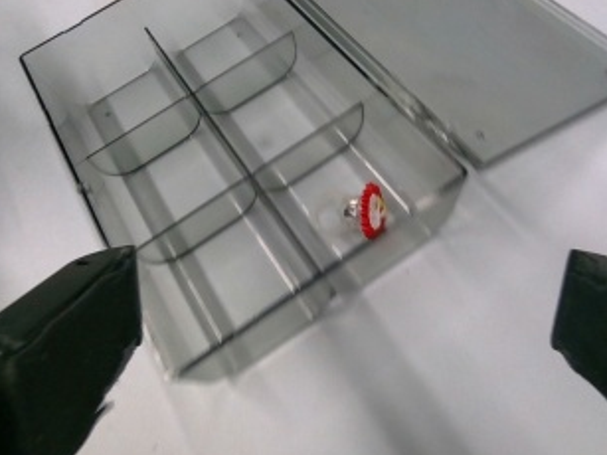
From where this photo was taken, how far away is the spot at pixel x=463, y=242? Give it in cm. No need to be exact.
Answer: It's 19 centimeters away.
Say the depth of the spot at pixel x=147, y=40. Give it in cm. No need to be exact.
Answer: Depth: 24 centimeters.
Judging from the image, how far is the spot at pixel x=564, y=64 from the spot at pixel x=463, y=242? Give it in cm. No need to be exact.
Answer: Around 11 centimeters.
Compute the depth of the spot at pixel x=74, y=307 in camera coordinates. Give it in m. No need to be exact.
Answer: I'd say 0.06 meters.
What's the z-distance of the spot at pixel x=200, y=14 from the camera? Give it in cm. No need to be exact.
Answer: It's 26 centimeters away.
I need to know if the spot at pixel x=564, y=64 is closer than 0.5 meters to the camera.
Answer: Yep.
